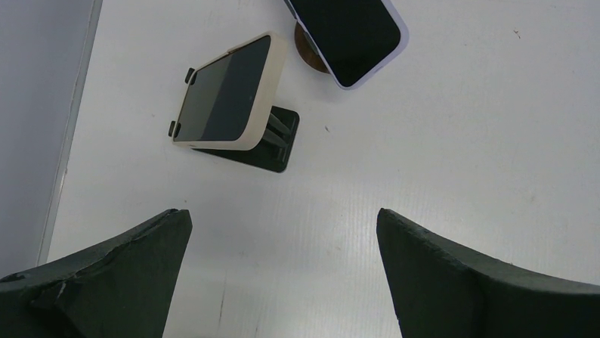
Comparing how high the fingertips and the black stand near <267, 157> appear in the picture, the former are lower.
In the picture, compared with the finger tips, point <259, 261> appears lower.
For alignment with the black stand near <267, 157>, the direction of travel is left.
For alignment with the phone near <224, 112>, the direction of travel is left.
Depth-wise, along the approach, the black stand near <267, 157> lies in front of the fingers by 158 mm.
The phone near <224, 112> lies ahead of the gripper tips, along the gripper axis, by 96 mm.
